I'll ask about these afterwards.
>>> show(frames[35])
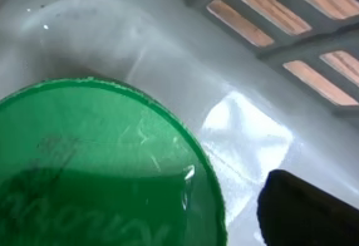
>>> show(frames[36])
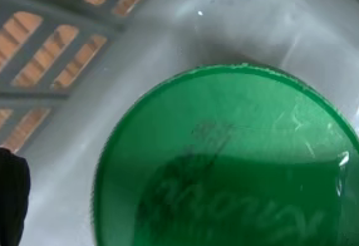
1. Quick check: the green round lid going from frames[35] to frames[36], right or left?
right
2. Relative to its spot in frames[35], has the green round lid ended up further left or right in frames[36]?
right
